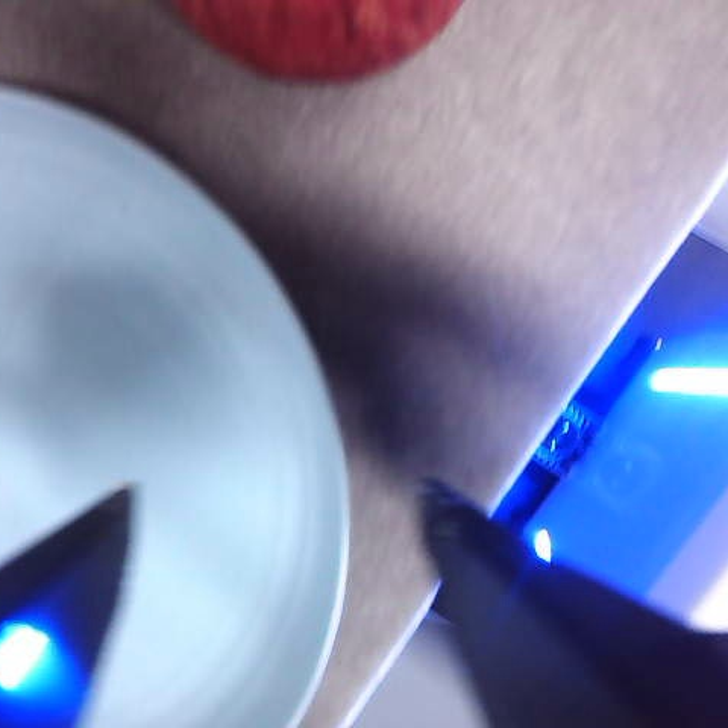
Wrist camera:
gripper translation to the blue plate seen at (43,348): Left: 6.4 centimetres; up: 1.1 centimetres; forward: 6.1 centimetres
